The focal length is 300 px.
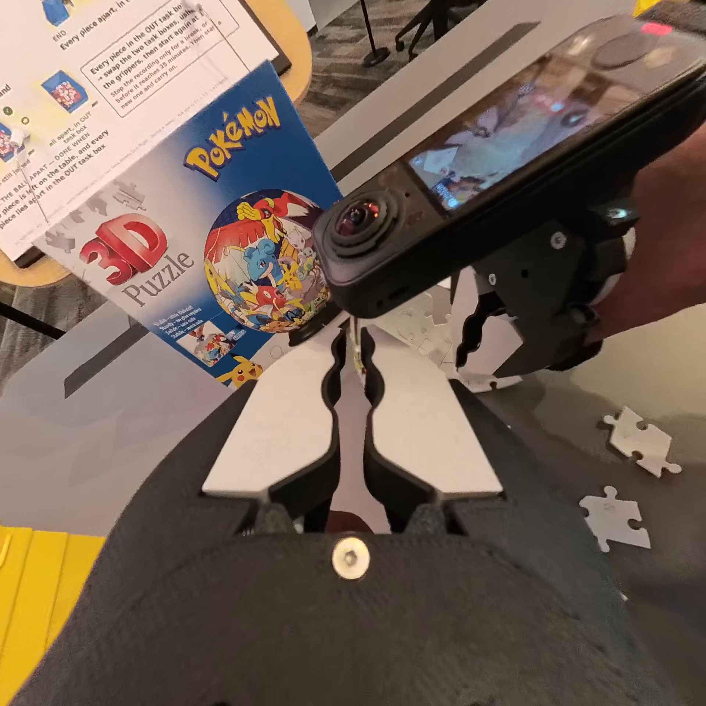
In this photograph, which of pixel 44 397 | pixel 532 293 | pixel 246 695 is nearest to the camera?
pixel 246 695

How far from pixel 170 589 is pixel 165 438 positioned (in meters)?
0.35

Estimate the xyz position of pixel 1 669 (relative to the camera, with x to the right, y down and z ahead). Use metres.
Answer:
(-0.220, 0.198, 0.185)

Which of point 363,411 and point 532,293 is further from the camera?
point 363,411

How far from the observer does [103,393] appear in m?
0.42

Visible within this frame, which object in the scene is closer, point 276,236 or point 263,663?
point 263,663

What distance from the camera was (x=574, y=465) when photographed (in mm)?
193

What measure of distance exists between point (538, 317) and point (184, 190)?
232 mm

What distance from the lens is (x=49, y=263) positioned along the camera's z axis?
0.826 feet

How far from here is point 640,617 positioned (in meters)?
0.15

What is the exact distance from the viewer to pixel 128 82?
0.24 meters

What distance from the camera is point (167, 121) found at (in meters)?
0.25

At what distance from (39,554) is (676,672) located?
40.3 centimetres

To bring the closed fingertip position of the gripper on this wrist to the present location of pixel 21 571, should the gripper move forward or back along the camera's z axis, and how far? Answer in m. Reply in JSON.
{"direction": "forward", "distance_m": 0.070}

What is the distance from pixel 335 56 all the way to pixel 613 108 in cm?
414.5

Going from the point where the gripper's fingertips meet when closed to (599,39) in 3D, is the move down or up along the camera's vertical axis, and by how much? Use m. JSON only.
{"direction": "up", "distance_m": 0.075}

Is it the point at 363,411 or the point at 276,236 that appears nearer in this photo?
the point at 276,236

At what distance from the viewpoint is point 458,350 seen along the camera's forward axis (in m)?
0.21

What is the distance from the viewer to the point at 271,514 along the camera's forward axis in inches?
2.29

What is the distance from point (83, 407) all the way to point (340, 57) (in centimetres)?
389.3

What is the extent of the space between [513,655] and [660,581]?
0.20 metres

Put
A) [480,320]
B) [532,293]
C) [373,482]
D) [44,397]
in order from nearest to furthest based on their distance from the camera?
[373,482] < [532,293] < [480,320] < [44,397]

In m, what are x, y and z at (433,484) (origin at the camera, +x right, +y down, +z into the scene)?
(0.017, 0.028, 0.064)

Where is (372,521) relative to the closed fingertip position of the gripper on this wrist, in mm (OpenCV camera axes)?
(14, 135, 76)

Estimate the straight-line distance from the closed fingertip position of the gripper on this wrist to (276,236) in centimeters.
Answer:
14.6

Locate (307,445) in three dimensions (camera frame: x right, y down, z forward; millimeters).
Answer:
(-11, 23, 73)

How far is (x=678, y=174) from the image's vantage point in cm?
10.2
